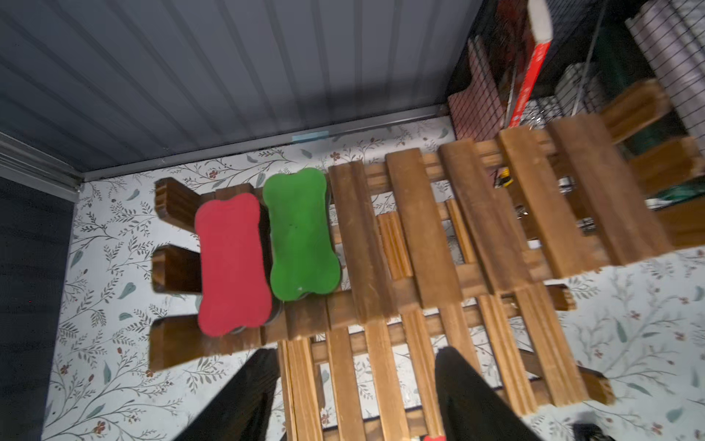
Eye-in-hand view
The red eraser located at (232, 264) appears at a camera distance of 0.132 m.
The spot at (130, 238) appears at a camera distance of 0.446 m.
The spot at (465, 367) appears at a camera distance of 0.080 m.
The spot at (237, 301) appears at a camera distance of 0.127 m.
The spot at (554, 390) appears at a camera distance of 0.231 m.
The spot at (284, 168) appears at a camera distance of 0.475 m.
